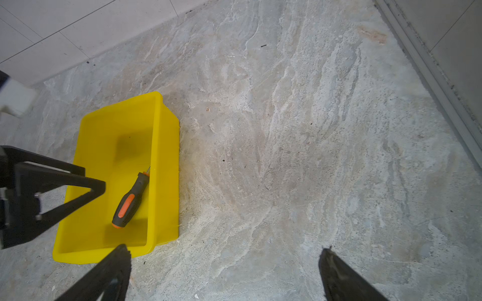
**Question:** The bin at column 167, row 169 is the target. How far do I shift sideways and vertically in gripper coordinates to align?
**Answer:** 104 millimeters to the left / 50 millimeters down

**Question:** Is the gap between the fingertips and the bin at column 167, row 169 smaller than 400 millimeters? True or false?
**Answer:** True

